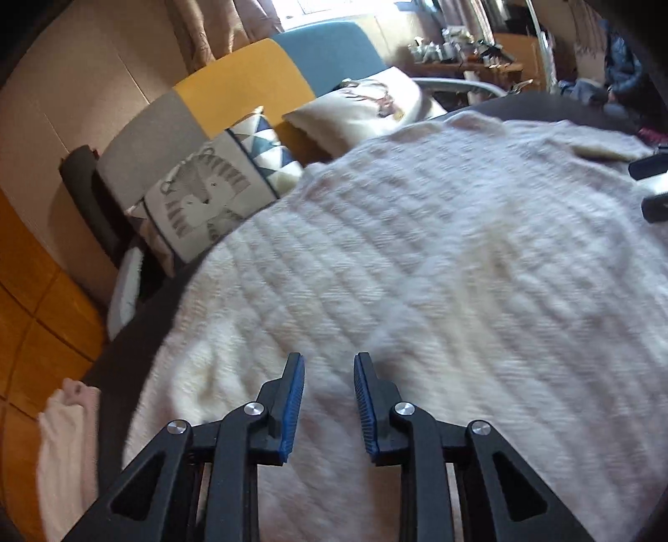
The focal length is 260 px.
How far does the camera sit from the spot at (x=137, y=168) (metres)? roughly 0.585 metres
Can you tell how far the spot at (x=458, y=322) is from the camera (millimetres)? roughly 130 millimetres
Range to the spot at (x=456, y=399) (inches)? roughly 4.3 inches
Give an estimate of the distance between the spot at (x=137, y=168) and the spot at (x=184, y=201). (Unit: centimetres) roughly 25.3 centimetres
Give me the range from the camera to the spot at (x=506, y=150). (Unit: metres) roughly 0.217 metres
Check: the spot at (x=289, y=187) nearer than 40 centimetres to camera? no
